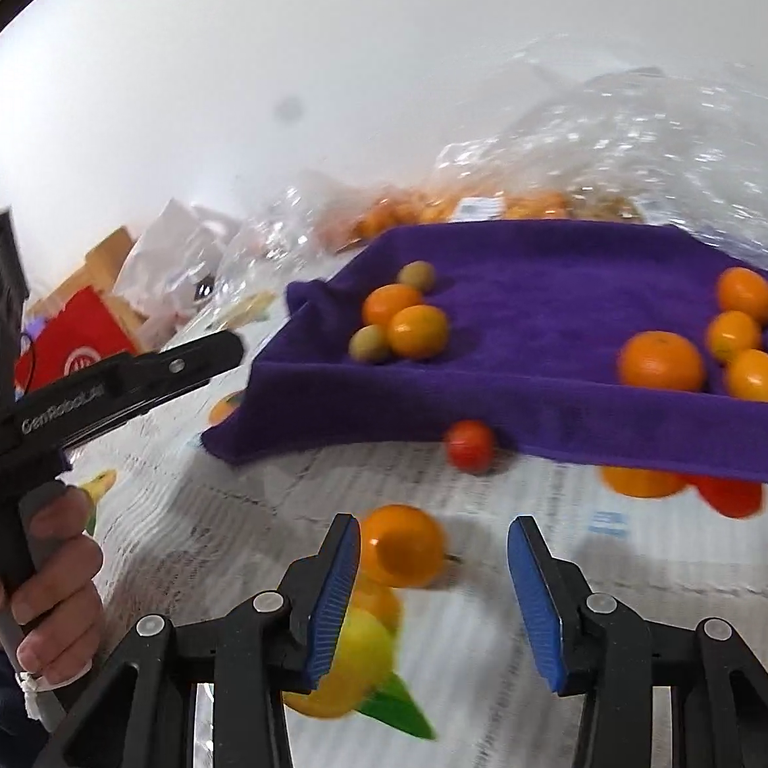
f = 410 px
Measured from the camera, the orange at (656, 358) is 163 mm away.
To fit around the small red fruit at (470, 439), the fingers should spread 21 mm.
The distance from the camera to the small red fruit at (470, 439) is 171 mm.
